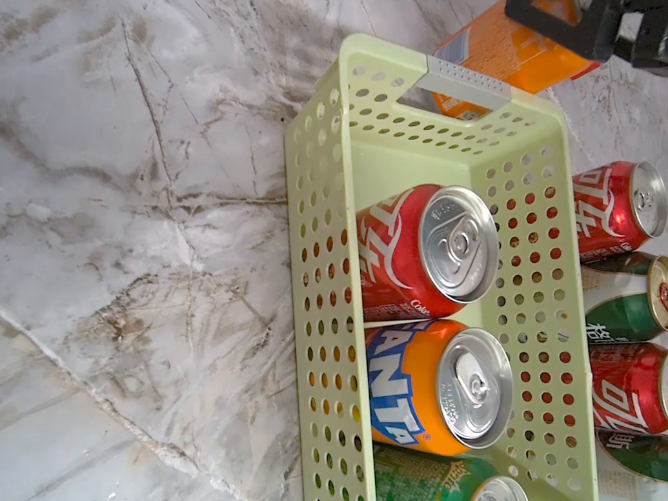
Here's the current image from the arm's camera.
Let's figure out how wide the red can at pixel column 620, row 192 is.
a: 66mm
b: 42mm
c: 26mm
a
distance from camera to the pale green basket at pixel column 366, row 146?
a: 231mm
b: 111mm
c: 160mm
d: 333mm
d
